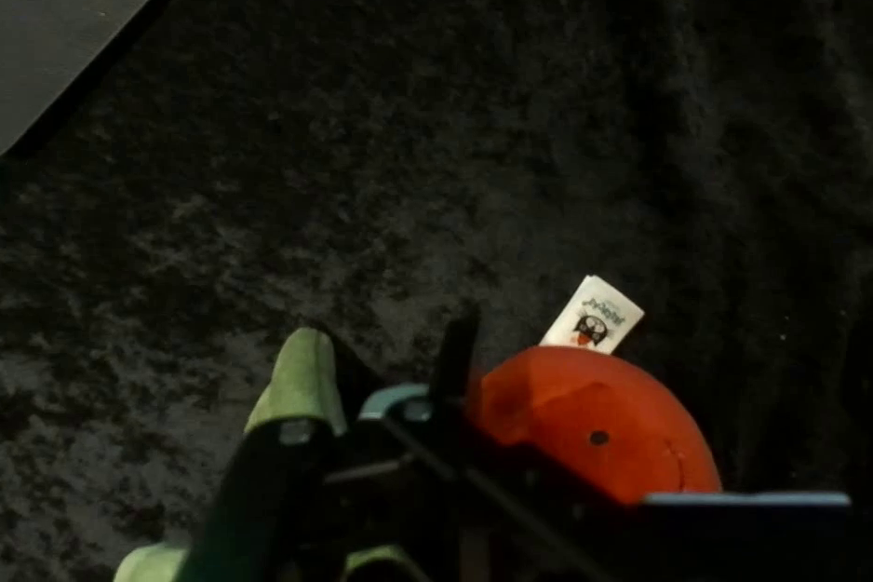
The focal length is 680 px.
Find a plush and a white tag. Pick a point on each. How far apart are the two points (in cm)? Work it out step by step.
Plush: pixel (602, 407), depth ≈ 14.5 cm
White tag: pixel (595, 318), depth ≈ 19.4 cm
Gap across the image ≈ 1.4 cm
Depth gap = 19.4 − 14.5 = 4.9 cm
Distance = √(gap across the image² + depth gap²) = √(1.4² + 4.9²) = 5.1 cm
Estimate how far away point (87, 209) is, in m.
0.241
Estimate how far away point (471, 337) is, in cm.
14.5
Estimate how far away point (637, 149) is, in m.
0.204
